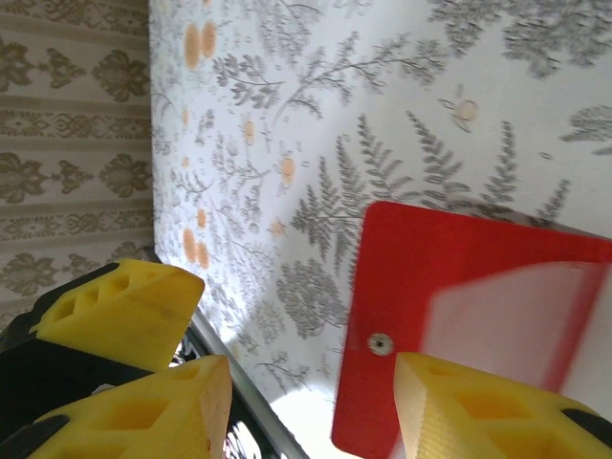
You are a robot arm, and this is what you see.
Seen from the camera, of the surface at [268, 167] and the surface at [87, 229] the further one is the surface at [87, 229].
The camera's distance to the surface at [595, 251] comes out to 111 millimetres.
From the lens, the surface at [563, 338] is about 122 millimetres away.
